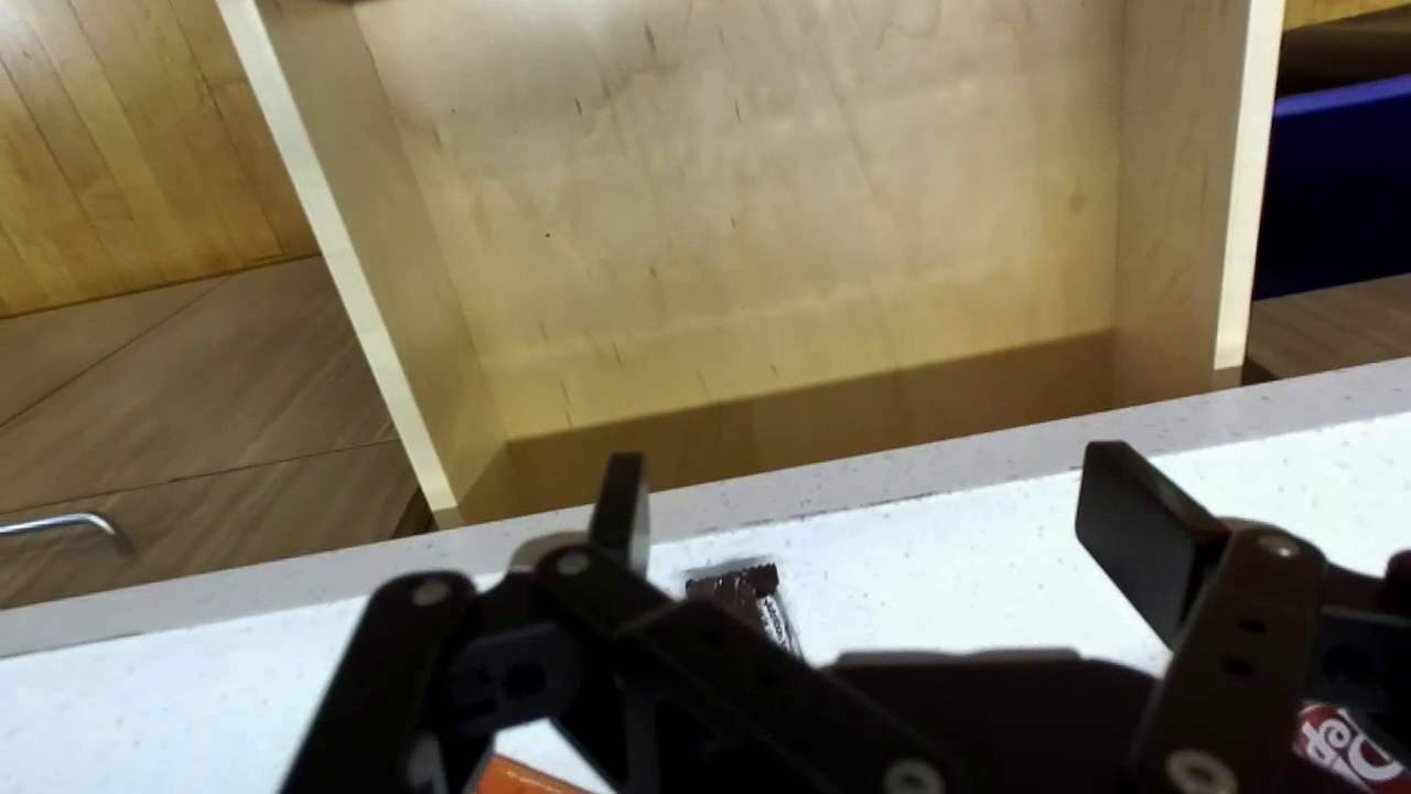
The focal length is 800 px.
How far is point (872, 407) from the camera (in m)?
0.454
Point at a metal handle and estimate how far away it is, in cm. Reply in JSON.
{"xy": [71, 519], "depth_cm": 42.9}
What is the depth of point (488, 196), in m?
0.397
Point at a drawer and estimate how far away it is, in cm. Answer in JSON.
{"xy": [742, 238], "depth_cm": 41.0}
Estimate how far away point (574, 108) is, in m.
0.380
